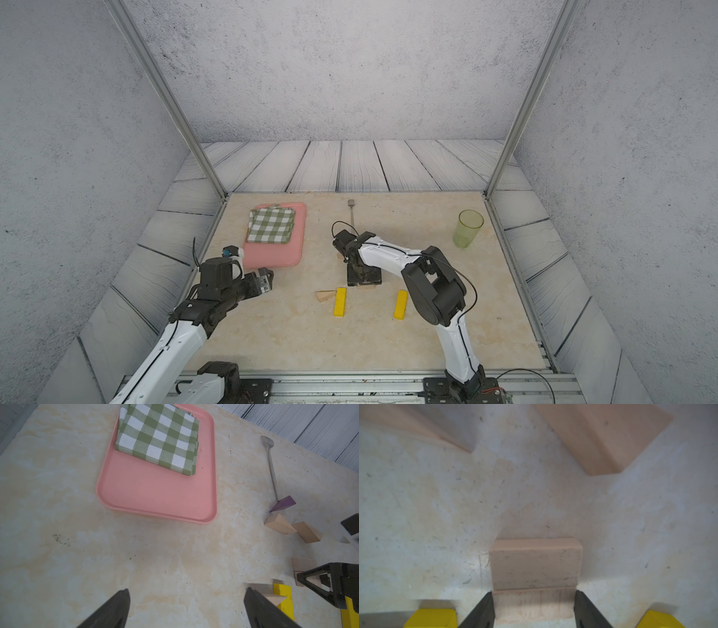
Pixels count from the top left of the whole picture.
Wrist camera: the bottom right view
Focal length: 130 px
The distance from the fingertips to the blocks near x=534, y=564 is 26 mm.
